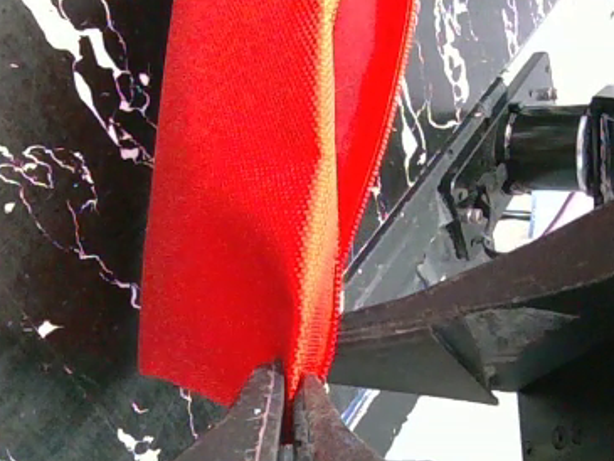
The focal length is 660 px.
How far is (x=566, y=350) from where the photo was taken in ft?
0.553

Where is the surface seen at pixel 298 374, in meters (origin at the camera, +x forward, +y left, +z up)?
(0.138, 0.002, -0.031)

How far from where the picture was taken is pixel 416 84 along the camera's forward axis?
407 millimetres

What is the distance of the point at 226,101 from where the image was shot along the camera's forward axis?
0.505 feet

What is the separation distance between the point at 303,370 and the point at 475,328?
4.5cm

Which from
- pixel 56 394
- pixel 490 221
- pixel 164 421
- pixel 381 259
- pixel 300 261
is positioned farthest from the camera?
pixel 490 221

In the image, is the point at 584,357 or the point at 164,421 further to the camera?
the point at 164,421

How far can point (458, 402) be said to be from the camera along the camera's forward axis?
0.488 meters

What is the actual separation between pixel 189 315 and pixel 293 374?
0.046m

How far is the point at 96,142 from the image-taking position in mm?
235

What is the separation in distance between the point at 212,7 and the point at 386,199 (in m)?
0.245

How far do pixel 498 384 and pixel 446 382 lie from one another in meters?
0.017

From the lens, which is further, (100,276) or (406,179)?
(406,179)

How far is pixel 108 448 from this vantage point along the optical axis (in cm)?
24.3

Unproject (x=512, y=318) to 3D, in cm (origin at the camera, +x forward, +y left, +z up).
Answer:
(15.2, -4.7, -2.1)

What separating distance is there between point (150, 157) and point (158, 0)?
5.8cm

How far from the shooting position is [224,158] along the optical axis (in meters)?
0.155

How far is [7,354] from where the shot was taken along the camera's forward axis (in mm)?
211

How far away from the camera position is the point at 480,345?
0.540 ft

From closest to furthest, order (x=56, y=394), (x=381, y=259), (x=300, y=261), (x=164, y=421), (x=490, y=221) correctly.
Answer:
(x=300, y=261), (x=56, y=394), (x=164, y=421), (x=381, y=259), (x=490, y=221)

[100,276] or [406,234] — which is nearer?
[100,276]

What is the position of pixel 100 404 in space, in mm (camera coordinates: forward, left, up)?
(239, 77, -65)
